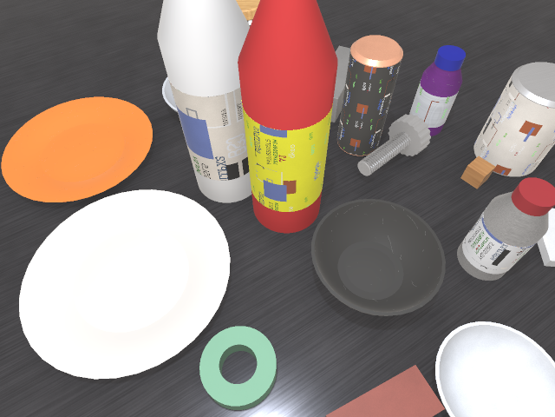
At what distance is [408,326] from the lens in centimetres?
36.8

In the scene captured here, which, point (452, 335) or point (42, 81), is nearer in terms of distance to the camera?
point (452, 335)

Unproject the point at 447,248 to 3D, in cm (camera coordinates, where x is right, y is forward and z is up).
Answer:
(17.9, 41.6, -4.2)

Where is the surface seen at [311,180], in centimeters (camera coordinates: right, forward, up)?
(3.2, 36.8, 2.6)

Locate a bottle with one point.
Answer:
[507,229]

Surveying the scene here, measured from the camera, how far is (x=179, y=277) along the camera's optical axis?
395 mm

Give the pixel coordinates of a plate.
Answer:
(76,149)

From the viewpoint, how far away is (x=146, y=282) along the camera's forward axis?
393 mm

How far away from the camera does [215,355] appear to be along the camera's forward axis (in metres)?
0.336

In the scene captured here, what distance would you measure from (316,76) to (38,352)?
326 millimetres

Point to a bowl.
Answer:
[378, 257]

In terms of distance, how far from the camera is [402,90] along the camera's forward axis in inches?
22.30

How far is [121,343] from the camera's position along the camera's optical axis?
353 mm

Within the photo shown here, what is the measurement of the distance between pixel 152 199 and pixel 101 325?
0.463 feet

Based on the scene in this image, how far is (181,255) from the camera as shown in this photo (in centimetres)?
41.0

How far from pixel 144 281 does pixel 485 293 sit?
1.103 ft

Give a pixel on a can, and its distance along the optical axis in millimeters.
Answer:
(520, 122), 411 millimeters

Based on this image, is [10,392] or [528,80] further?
[528,80]

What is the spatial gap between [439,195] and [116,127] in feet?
1.364

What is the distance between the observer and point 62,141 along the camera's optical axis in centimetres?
51.0

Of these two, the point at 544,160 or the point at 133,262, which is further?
the point at 544,160
